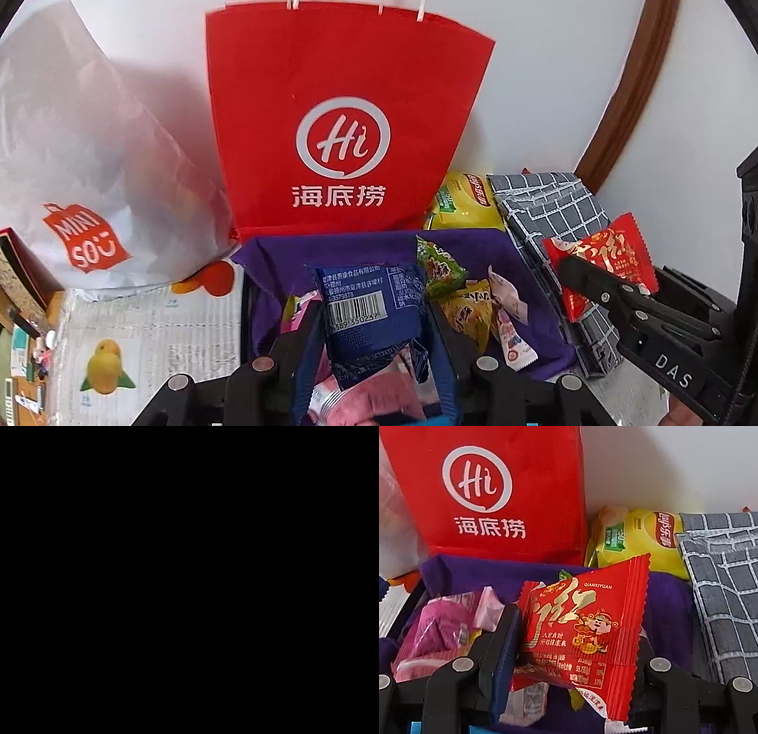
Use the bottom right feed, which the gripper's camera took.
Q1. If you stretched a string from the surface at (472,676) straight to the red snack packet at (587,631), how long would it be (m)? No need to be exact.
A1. 0.04 m

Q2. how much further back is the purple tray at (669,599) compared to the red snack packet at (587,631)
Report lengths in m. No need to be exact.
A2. 0.22 m

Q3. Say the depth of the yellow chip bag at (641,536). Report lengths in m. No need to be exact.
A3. 0.36 m

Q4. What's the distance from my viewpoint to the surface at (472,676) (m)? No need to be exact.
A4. 0.08 m

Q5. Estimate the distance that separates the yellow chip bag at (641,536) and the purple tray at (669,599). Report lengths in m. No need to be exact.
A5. 0.10 m

